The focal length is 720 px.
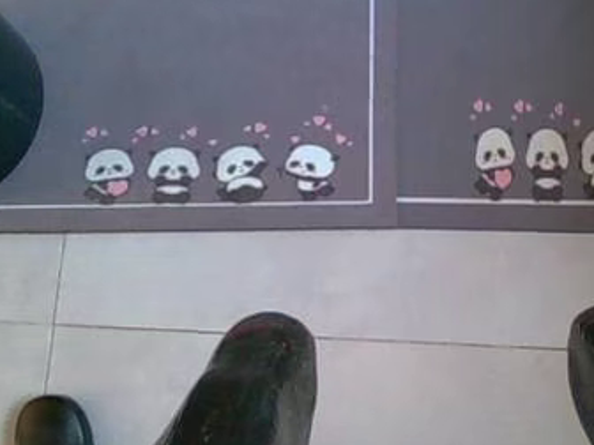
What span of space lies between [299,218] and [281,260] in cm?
4.3

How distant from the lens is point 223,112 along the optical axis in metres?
0.702

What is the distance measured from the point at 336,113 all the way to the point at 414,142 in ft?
0.257

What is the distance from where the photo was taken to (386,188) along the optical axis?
0.661 metres

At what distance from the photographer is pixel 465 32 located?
0.685 metres

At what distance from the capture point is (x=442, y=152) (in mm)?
661

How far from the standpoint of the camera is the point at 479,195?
2.126 ft

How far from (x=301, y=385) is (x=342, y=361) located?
55.7 centimetres

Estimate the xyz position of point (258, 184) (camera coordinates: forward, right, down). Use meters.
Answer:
(0.680, -0.034, -0.034)

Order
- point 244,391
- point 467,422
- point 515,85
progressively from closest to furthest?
point 244,391
point 467,422
point 515,85

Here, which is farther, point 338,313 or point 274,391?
point 338,313

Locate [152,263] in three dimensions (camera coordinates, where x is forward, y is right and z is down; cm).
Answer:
(68.1, -13.3, 4.1)

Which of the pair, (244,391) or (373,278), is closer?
(244,391)

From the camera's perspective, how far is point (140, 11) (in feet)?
2.435

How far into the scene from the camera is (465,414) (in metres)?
0.604

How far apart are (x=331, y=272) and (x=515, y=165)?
19.7cm

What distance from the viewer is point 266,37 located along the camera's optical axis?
0.713 meters

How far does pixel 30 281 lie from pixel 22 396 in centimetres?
10.7

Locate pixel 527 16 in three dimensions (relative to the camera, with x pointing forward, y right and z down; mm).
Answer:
(681, 220, -195)

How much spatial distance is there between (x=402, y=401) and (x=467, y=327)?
0.088m

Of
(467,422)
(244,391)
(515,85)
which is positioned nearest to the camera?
(244,391)

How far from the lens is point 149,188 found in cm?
69.7

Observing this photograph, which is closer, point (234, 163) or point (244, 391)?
point (244, 391)
